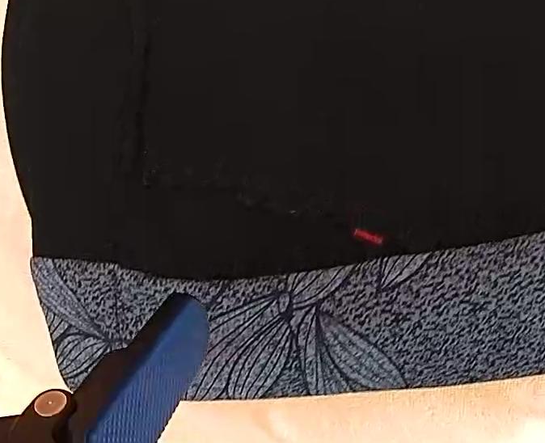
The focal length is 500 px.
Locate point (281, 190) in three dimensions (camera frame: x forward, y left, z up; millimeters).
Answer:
(166, -3, 10)

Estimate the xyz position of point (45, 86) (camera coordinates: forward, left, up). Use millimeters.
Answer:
(184, 95, 49)

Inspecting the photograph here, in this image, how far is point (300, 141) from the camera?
6.45 inches

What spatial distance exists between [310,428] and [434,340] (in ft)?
0.29

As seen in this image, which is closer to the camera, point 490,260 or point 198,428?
point 490,260

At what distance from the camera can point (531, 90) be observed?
0.466 ft

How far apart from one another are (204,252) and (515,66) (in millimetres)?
122

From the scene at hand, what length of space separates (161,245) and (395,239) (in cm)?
8.1

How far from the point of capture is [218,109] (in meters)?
0.17

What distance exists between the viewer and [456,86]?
149 millimetres

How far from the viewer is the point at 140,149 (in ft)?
0.58

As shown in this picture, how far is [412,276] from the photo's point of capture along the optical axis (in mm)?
155

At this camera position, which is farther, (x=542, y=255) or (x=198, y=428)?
(x=198, y=428)

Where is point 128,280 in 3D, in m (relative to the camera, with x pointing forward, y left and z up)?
(0.177, 0.053, -0.022)

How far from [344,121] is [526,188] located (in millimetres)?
64

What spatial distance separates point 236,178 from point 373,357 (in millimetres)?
75

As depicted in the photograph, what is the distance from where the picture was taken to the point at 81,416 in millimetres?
81

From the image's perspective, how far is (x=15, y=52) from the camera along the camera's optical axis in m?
0.19

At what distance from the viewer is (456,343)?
6.09 inches
